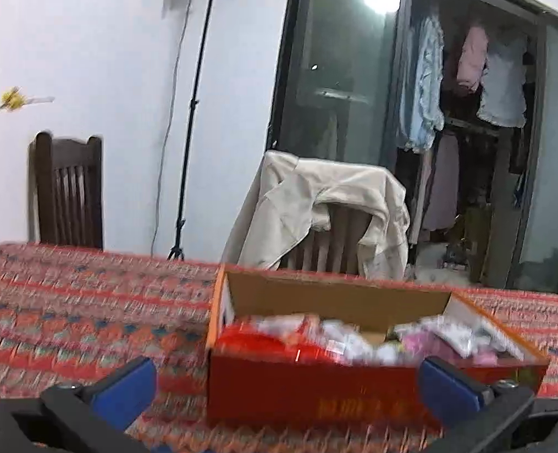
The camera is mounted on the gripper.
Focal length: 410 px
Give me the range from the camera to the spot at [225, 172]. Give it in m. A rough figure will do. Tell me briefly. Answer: From the viewpoint of this photo, the spot at [225, 172] is 2.0 metres away.
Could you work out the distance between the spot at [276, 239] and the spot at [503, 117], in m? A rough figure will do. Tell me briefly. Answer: The spot at [503, 117] lies at a distance from the spot at [276, 239] of about 2.6 metres.
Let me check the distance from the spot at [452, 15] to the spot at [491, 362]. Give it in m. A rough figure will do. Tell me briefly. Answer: The spot at [491, 362] lies at a distance from the spot at [452, 15] of about 3.0 metres.
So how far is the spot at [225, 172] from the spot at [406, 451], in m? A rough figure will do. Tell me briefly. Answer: The spot at [225, 172] and the spot at [406, 451] sit about 1.8 metres from each other.
